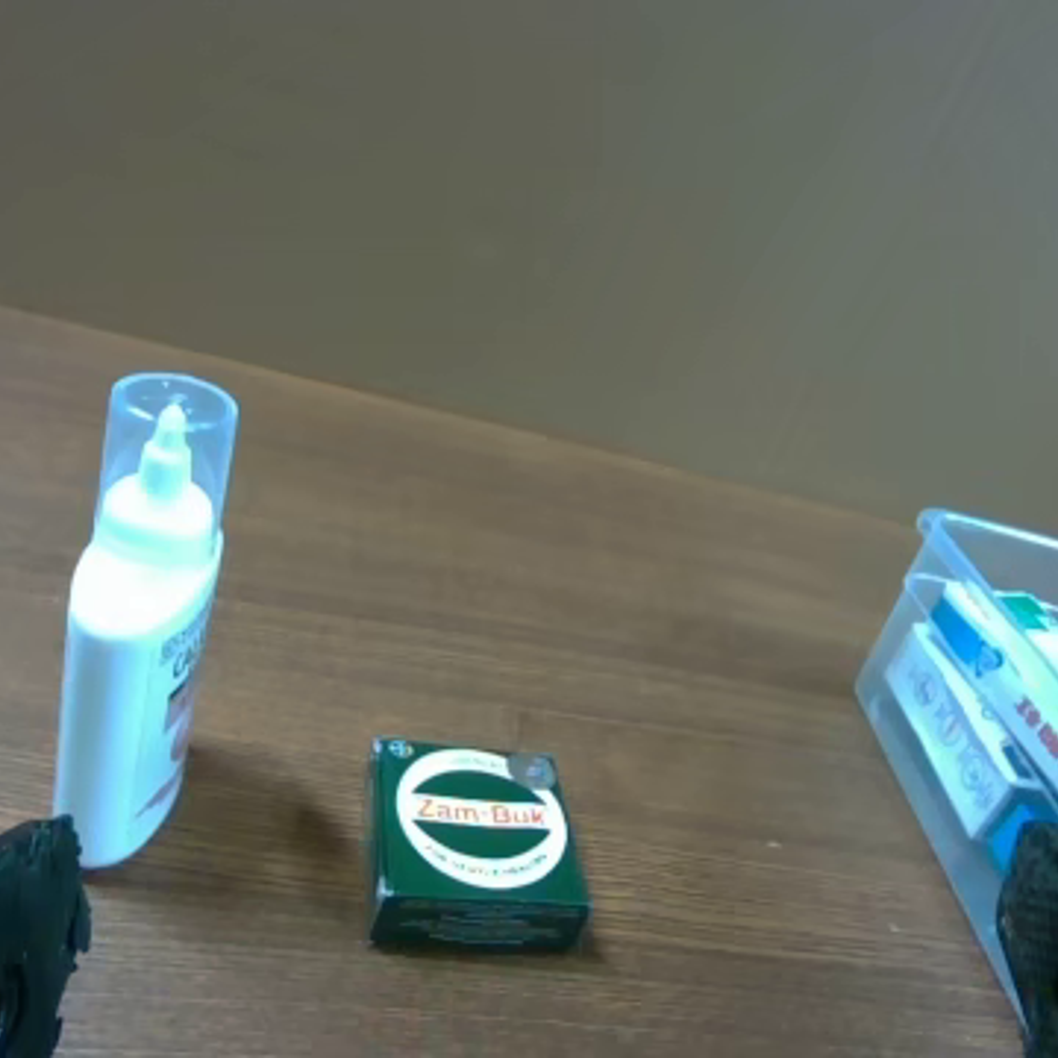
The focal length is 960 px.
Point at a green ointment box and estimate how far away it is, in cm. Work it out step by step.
Location: (477, 883)
Opposite edges: (372, 841), (574, 848)
Size in the image = √((574 - 372)² + (848 - 841)²) = 202 px
Real size ≈ 6.3 cm
Distance = focal length · real size / size in the image = 960 · 6.3 / 202 = 29.9 cm
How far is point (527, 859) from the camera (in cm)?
29.1
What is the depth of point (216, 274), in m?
0.573
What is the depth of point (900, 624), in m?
0.448
